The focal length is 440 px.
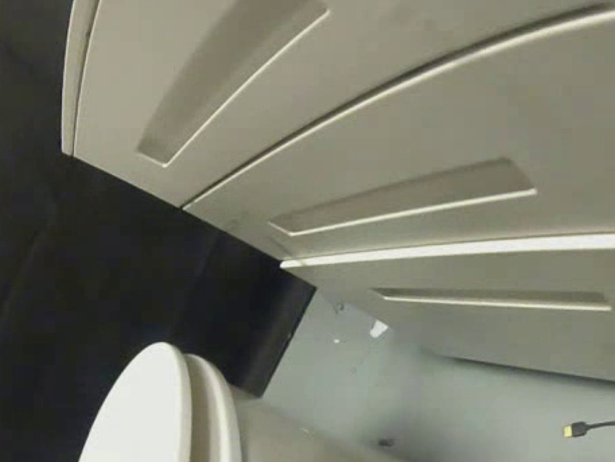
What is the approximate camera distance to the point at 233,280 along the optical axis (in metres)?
1.14

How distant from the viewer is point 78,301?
2.963 feet

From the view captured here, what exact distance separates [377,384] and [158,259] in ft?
2.02

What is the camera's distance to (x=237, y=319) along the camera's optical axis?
1.17 m

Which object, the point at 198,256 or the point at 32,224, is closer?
the point at 32,224

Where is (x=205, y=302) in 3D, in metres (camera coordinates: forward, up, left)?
(1.099, -0.205, 0.263)

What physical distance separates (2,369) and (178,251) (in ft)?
1.78

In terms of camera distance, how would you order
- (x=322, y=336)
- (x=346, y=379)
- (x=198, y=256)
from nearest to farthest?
(x=346, y=379) < (x=322, y=336) < (x=198, y=256)

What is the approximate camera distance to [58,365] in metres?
0.88

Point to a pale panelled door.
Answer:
(405, 96)

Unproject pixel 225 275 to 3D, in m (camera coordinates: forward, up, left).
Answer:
(1.122, -0.128, 0.212)

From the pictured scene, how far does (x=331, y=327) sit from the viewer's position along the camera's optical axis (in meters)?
0.85

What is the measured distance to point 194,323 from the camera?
108.7cm

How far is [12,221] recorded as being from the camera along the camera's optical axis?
0.80 meters

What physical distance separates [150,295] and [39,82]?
646 mm

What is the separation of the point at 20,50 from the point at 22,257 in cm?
55.3

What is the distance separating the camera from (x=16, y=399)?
2.685 feet

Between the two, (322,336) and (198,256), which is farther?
(198,256)
